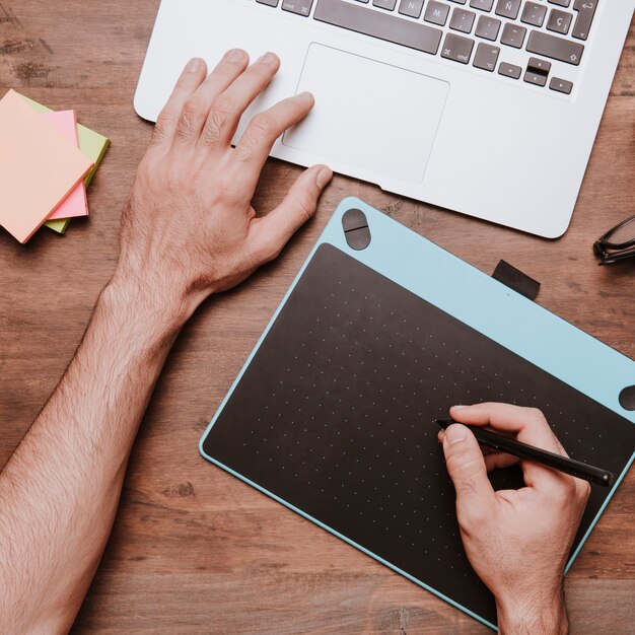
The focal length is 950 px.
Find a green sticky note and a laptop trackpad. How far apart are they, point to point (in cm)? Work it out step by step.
Green sticky note: pixel (87, 147), depth ≈ 69.1 cm
Laptop trackpad: pixel (369, 113), depth ≈ 67.6 cm
Offset in the image plane ≈ 20.6 cm
Depth offset = 69.1 - 67.6 = 1.5 cm
Distance = √(offset in the image plane² + depth offset²) = √(20.6² + 1.5²) = 20.7 cm
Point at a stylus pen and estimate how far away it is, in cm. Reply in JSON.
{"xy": [538, 455], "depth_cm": 61.6}
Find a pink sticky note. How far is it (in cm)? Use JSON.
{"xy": [80, 191], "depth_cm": 68.8}
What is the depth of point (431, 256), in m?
0.69
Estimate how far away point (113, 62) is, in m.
0.70
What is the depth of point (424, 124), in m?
0.68
